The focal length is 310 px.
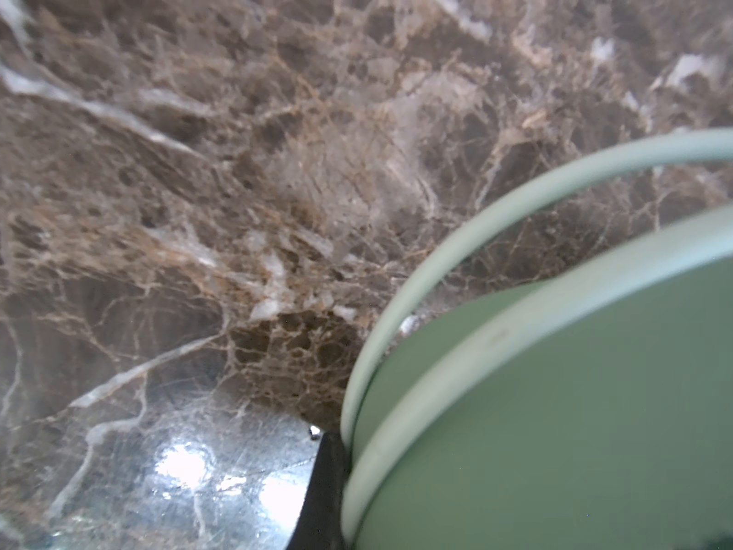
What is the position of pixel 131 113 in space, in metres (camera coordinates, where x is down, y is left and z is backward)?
(-0.039, 0.061, -0.077)

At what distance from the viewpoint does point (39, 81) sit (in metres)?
0.071

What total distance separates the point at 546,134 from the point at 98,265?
0.465ft

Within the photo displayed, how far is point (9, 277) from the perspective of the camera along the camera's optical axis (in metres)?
0.075

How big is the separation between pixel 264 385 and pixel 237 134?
70 millimetres

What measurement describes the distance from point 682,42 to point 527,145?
0.220 feet

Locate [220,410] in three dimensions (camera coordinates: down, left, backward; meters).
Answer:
(0.040, 0.046, -0.094)

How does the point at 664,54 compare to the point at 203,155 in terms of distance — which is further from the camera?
the point at 664,54

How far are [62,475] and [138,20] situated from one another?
121 mm

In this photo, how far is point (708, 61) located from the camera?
4.62 inches

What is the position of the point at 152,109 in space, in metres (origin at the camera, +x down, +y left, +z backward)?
(-0.041, 0.056, -0.078)

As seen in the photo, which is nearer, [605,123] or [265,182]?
[265,182]

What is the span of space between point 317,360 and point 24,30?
10.9 cm

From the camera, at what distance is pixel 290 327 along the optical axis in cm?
9.5

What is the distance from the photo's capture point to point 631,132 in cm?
11.4

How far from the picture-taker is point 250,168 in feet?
0.281

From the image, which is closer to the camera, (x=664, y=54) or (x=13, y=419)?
(x=13, y=419)

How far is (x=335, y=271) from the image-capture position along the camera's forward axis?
0.096 m

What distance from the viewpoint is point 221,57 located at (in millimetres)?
80

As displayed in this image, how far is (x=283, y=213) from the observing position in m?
0.090
